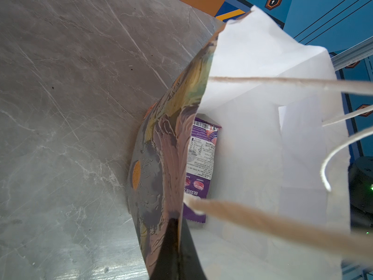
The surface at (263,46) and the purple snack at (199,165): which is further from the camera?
The purple snack at (199,165)
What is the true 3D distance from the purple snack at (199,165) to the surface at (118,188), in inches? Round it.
6 inches
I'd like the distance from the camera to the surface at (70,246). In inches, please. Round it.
10 inches
